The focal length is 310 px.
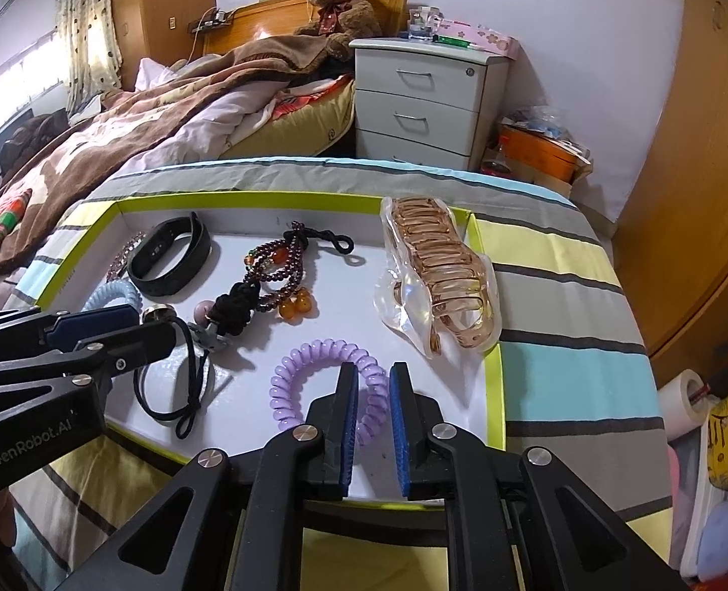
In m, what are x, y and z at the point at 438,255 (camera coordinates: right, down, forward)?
(0.030, -0.016, 0.119)

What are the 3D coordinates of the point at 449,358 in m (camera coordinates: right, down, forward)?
(0.041, 0.030, 0.142)

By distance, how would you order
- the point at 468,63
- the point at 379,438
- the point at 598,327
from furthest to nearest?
1. the point at 468,63
2. the point at 598,327
3. the point at 379,438

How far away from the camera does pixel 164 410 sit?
0.119m

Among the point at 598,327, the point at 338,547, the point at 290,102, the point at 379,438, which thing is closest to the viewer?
the point at 338,547

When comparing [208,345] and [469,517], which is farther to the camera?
[208,345]

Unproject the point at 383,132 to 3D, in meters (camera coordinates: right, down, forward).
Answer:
(0.058, -0.501, 0.857)

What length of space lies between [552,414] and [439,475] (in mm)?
93

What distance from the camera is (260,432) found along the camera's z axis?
118 mm

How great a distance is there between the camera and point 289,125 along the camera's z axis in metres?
0.724

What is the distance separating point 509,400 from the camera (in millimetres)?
128

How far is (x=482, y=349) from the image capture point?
11.3cm

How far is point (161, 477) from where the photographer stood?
100mm

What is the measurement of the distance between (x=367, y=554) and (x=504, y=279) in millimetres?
164

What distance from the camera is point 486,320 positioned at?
0.361 ft

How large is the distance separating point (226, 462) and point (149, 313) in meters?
0.112

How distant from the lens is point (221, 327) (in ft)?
0.434

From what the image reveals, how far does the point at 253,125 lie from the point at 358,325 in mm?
717

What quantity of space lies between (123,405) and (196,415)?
48mm

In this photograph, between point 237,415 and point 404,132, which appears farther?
point 404,132

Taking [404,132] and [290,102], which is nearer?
[290,102]

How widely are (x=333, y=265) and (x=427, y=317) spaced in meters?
0.088

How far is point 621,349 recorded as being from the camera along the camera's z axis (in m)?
0.140
